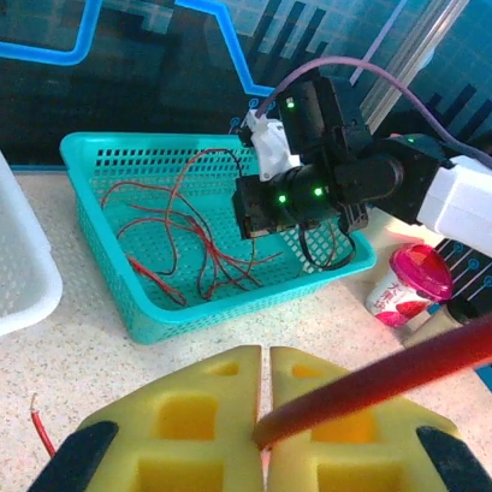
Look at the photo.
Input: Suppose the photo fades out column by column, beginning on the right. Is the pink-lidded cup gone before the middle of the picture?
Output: Yes
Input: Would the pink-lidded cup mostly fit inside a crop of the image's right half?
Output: Yes
